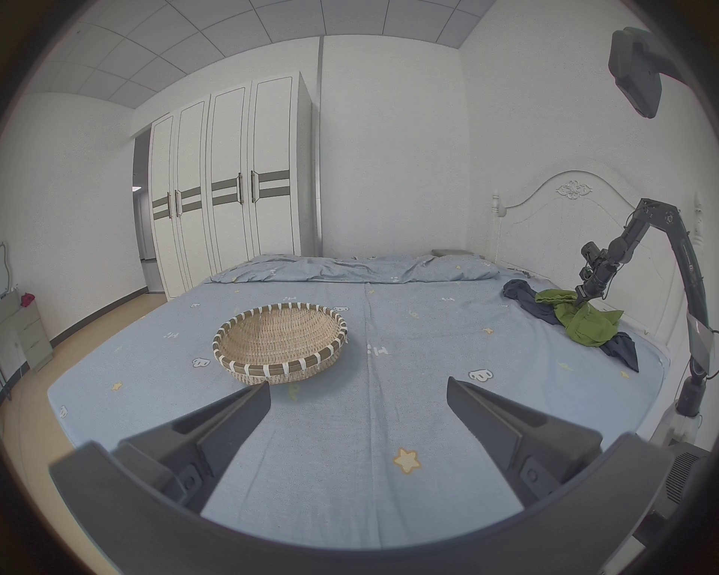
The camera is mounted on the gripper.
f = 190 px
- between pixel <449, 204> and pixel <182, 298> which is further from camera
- pixel <449, 204>
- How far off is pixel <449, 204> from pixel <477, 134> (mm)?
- 773 mm
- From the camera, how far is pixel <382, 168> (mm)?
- 1679 mm
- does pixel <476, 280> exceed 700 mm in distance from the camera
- yes
